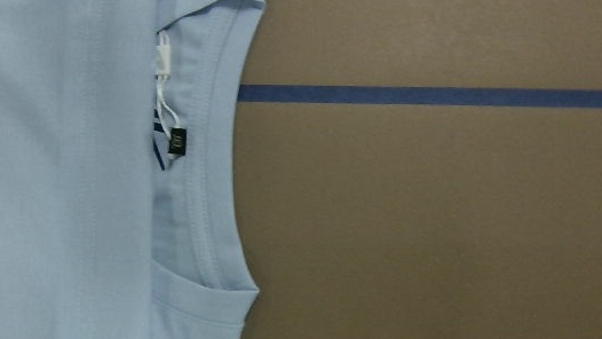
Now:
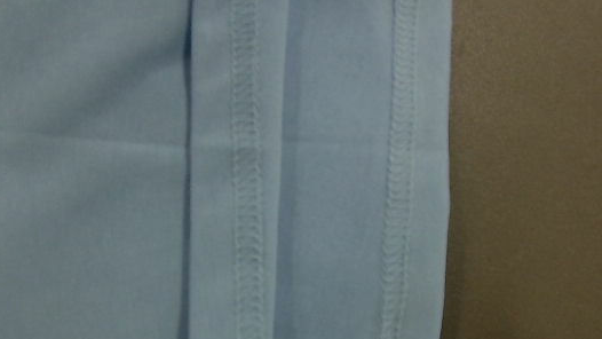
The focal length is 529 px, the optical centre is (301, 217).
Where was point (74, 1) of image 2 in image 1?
out of view
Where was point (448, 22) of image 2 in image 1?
out of view
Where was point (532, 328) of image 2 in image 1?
[458, 58]
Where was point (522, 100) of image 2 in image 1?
out of view
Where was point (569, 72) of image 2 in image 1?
out of view
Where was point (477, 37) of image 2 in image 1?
out of view
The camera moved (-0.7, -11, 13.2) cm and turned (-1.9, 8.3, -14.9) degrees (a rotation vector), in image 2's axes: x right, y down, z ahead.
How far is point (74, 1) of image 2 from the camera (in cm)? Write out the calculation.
In image 1: out of view, so can't triangulate
Depth by eye ≈ 15.2 cm
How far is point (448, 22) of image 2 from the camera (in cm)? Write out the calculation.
In image 1: out of view, so can't triangulate
Depth by eye ≈ 16.4 cm
